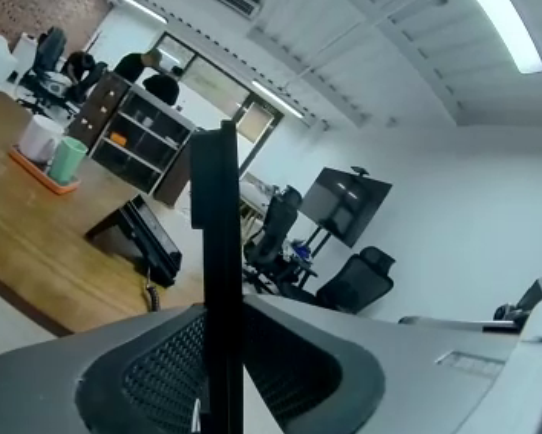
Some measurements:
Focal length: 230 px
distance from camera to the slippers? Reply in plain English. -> I don't see the slippers anywhere in the frame.
Where in the image do you see the handset, and how far from the camera (in meters)? -> (137, 240), 0.37 m
Say the depth of the surface at (293, 278). Reply in plain English. -> About 2.16 m.
how far away is the surface at (268, 23) from the surface at (303, 28)
Reply in plain English. -> Roughly 0.55 m.
